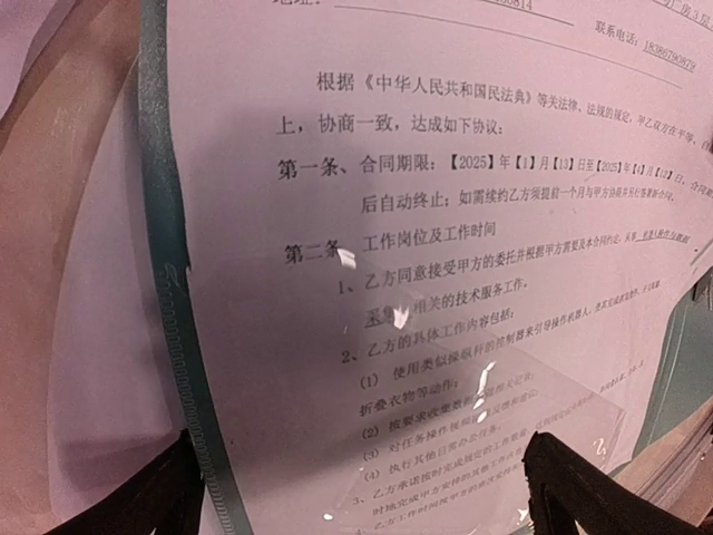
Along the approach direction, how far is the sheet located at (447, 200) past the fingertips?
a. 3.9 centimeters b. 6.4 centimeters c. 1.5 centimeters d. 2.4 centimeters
a
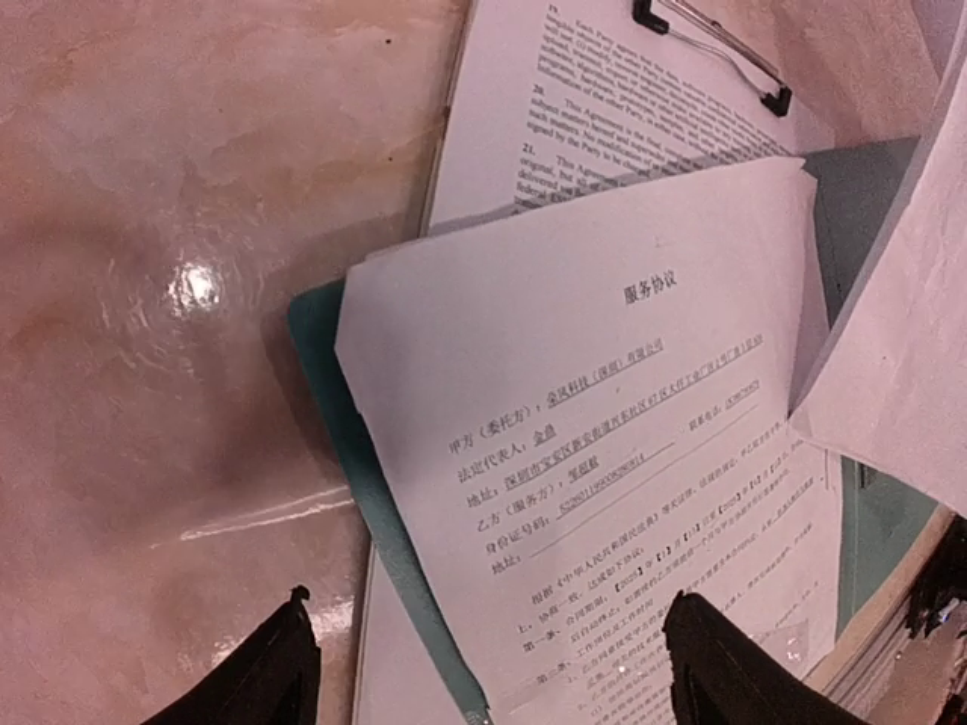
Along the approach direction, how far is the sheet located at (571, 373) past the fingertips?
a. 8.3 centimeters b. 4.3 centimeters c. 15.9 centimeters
a
